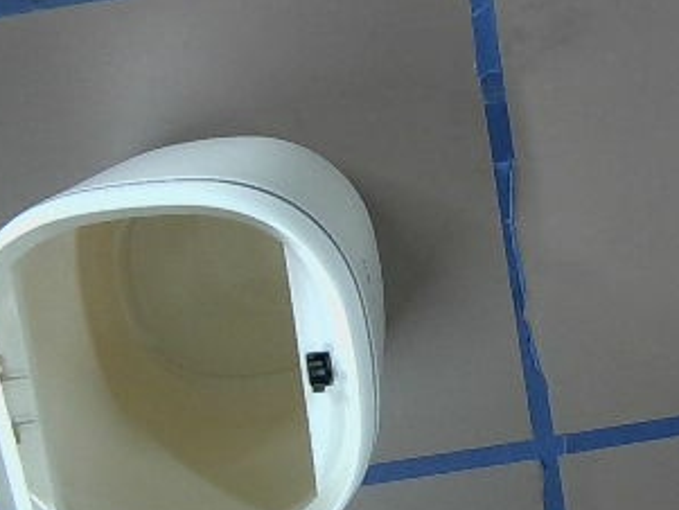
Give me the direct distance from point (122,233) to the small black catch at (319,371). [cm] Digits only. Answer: 16.2
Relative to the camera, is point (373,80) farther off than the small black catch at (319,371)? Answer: Yes.
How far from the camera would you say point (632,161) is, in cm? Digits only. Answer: 44.4
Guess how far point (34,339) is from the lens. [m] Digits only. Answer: 0.347
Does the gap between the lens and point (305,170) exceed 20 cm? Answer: Yes.
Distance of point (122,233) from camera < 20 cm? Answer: No.
